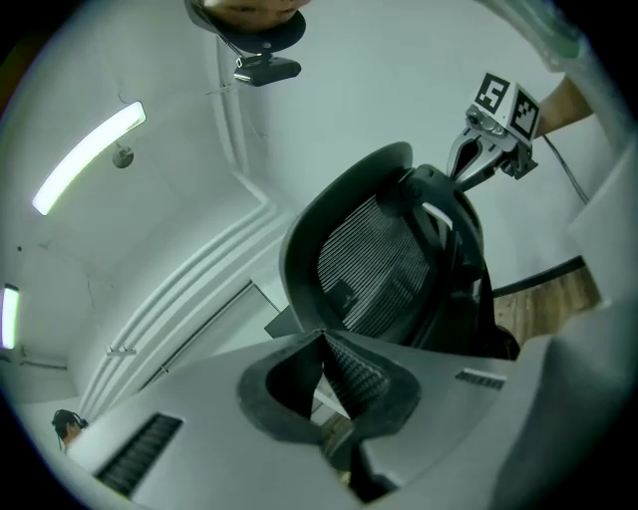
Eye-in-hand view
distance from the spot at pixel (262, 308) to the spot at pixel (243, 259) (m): 0.62
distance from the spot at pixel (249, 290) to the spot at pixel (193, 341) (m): 1.00
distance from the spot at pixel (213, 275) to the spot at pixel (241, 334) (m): 0.76
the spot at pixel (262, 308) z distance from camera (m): 1.67
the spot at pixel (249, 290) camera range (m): 1.69
